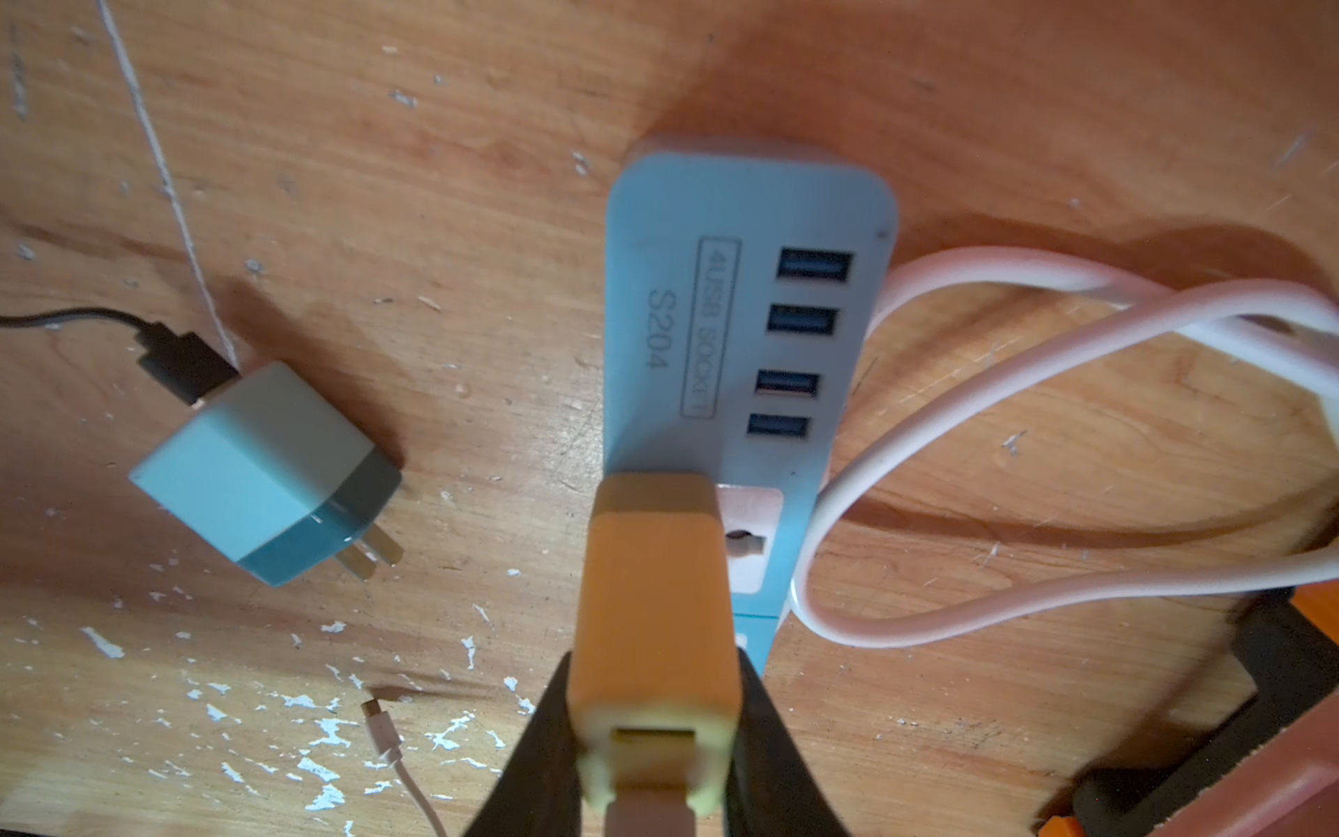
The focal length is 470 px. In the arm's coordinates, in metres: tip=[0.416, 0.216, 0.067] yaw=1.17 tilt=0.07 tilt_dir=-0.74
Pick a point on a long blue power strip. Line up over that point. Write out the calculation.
Long blue power strip: at (750, 234)
Where the gripper would land: (658, 675)
Offset right in the image ~ 0.015 m
Offset up in the image ~ 0.076 m
Image right, in the arm's axes = (cos(yaw), sin(yaw)) = (cos(1.17), sin(1.17)) = (0.390, 0.921)
Image up, in the arm's axes = (-sin(yaw), cos(yaw)) = (-0.921, 0.390)
Move = offset right * image right + offset up * image up = 0.015 * (0.390, 0.921) + 0.076 * (-0.921, 0.390) = (-0.064, 0.043) m
Target = tip + move = (0.416, 0.216) + (-0.064, 0.043) = (0.352, 0.259) m
Length of the move = sqrt((-0.064)**2 + 0.043**2) = 0.077 m
Lined up before the move (within 0.02 m)? 0.077 >= 0.02, so no
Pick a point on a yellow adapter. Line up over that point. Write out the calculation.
Yellow adapter: at (653, 681)
Where the gripper would land: (658, 675)
Offset right in the image ~ -0.001 m
Offset up in the image ~ 0.022 m
Image right, in the arm's axes = (cos(yaw), sin(yaw)) = (cos(1.17), sin(1.17)) = (0.390, 0.921)
Image up, in the arm's axes = (-sin(yaw), cos(yaw)) = (-0.921, 0.390)
Move = offset right * image right + offset up * image up = -0.001 * (0.390, 0.921) + 0.022 * (-0.921, 0.390) = (-0.021, 0.008) m
Target = tip + move = (0.416, 0.216) + (-0.021, 0.008) = (0.395, 0.224) m
Length of the move = sqrt((-0.021)**2 + 0.008**2) = 0.022 m
Lined up before the move (within 0.02 m)? 0.022 >= 0.02, so no
